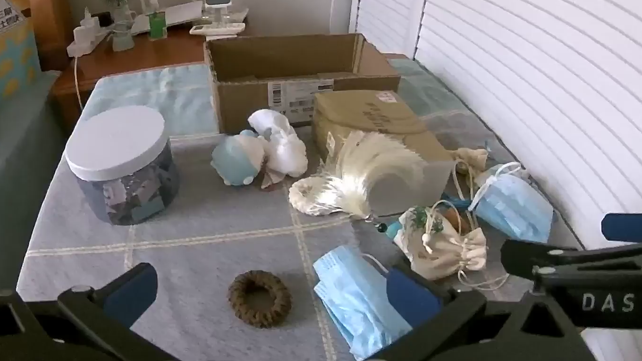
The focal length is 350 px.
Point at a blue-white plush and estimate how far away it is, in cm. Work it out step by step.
Pixel: (237, 162)
Endpoints: (211, 156), (264, 159)
Size in the image = √((264 − 211)² + (159 − 156)²) = 53 px
Physical size ≈ 4.9 cm
Depth = focal length × physical size ÷ size in the image = 350 × 4.9 ÷ 53 = 32.4 cm
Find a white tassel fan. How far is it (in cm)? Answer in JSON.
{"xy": [352, 171], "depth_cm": 27.0}
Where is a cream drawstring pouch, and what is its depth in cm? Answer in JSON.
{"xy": [442, 244], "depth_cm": 25.6}
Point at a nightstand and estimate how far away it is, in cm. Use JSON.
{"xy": [145, 55], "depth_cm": 74.5}
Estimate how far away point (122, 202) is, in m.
0.29
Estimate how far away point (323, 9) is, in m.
1.03
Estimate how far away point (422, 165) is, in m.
0.28
